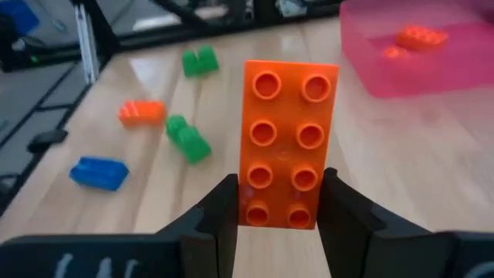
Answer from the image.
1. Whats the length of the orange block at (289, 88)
2.4 inches
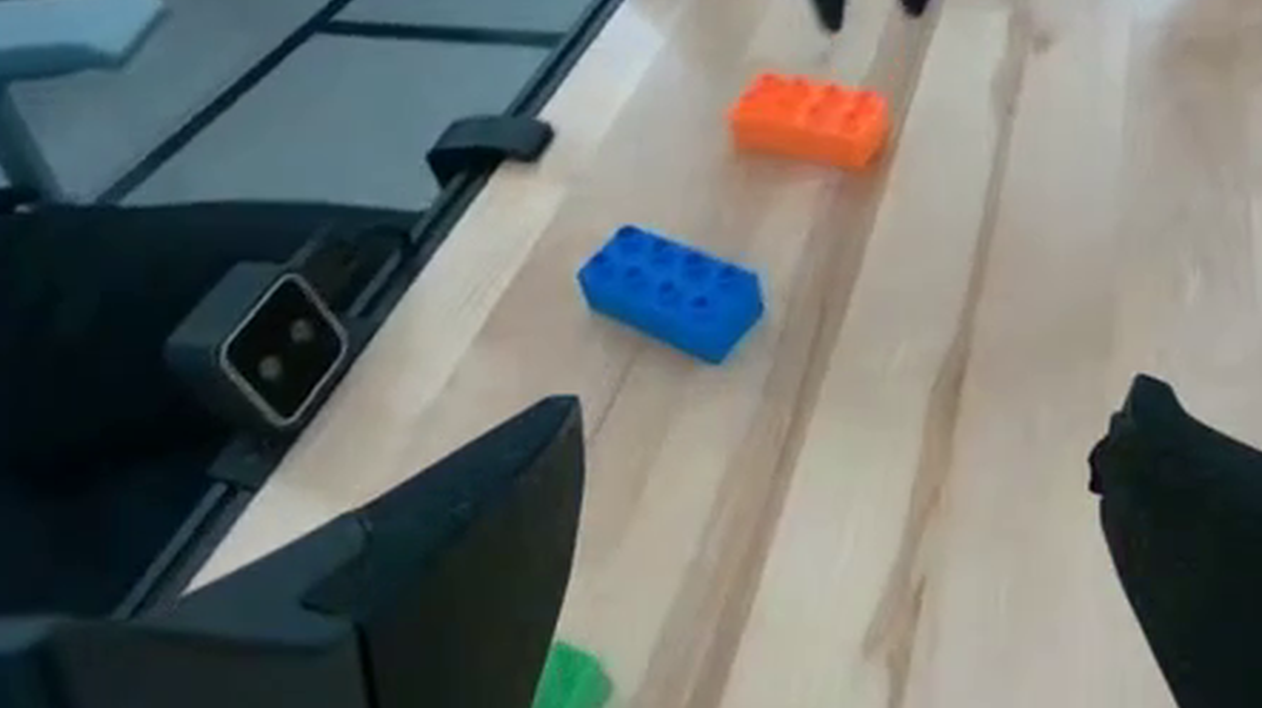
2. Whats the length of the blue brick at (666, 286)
2.5 inches
